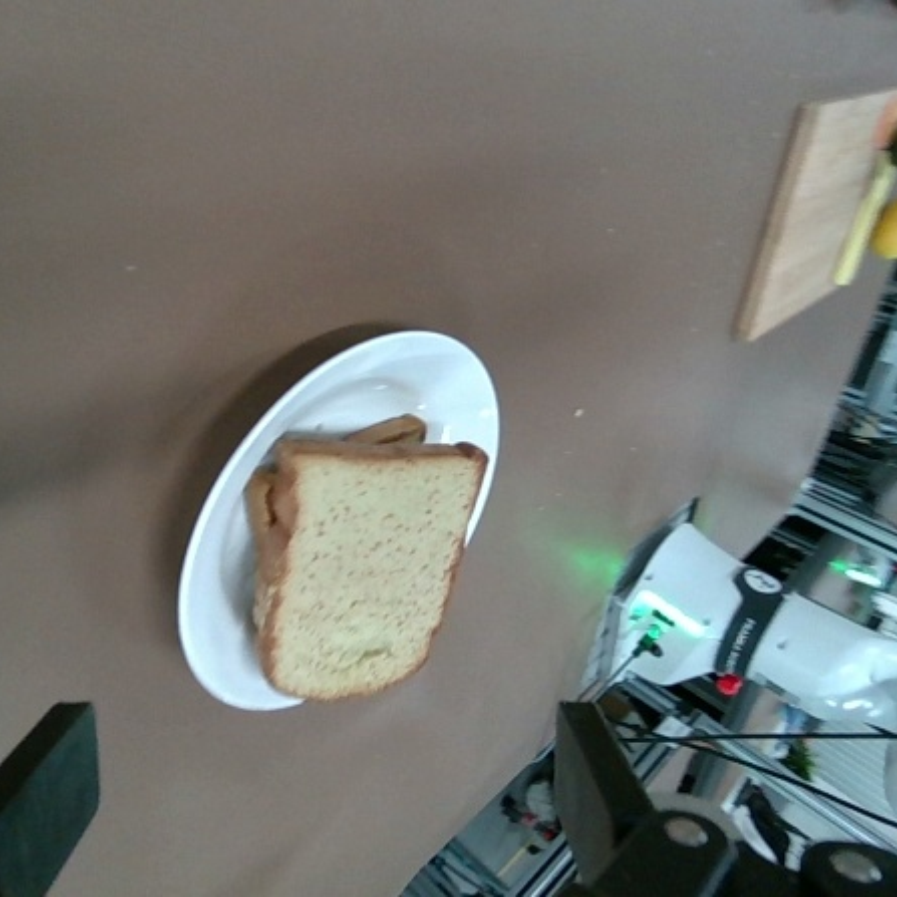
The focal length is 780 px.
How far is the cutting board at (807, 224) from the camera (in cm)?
75.4
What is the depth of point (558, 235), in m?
0.495
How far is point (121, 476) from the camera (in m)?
0.328
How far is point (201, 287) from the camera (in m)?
0.320
